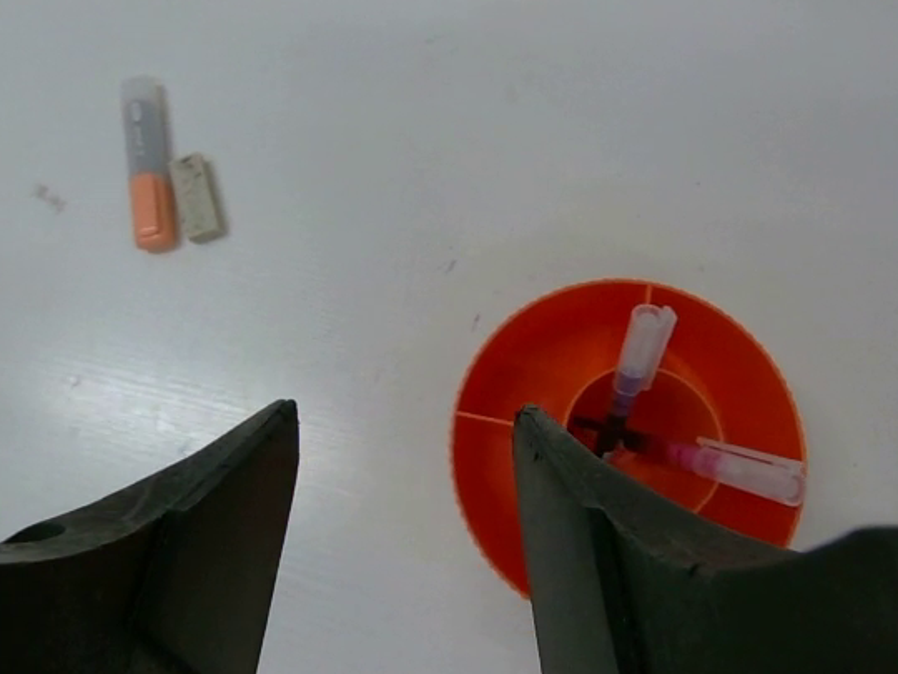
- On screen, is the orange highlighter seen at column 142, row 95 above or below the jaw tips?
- above
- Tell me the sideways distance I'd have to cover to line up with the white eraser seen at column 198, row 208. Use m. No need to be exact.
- 0.14 m left
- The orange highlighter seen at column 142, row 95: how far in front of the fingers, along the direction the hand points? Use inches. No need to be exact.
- 12 in
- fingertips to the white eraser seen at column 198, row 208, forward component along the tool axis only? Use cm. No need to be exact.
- 23 cm
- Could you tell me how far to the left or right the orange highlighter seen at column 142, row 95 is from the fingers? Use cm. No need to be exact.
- 18 cm left
